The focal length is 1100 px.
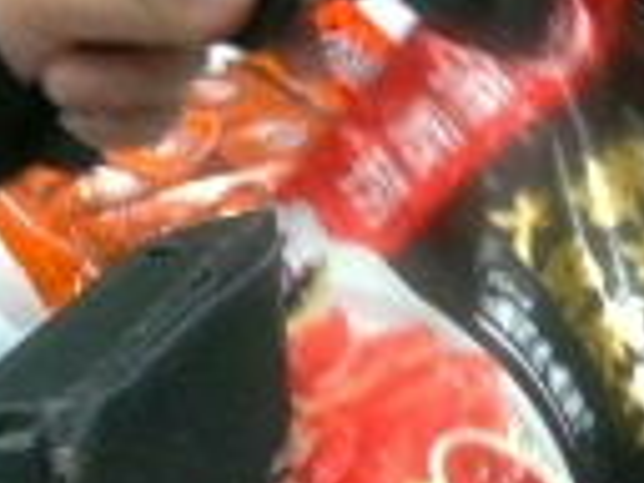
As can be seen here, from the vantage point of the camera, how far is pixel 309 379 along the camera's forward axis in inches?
12.08

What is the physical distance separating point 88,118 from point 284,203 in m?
0.058

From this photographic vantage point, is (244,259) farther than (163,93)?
No

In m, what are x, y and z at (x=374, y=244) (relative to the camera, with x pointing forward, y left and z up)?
(0.311, -0.016, -0.001)

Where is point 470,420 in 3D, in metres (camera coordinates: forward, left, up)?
(0.276, -0.038, -0.045)

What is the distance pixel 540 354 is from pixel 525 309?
1.2 centimetres

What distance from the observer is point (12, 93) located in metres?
0.309

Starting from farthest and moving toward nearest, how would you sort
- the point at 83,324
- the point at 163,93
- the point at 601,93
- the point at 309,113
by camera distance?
1. the point at 309,113
2. the point at 163,93
3. the point at 601,93
4. the point at 83,324

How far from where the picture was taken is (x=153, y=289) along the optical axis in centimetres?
8.7

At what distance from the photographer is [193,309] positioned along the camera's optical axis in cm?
8.5

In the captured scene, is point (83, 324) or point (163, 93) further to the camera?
point (163, 93)

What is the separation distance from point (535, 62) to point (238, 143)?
288mm

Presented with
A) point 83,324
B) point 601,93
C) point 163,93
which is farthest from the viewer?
point 163,93

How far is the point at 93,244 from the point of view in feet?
1.642

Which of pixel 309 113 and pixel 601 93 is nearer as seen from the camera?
pixel 601 93

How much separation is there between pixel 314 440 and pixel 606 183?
4.05 inches

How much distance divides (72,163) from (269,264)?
24.8 cm

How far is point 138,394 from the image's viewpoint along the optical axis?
0.077m

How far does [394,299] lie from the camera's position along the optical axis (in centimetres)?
30.2

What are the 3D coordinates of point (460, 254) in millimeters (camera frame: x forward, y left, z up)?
(291, -37, -3)

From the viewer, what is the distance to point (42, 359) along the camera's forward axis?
0.257 feet

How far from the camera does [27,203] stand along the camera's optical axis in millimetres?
533
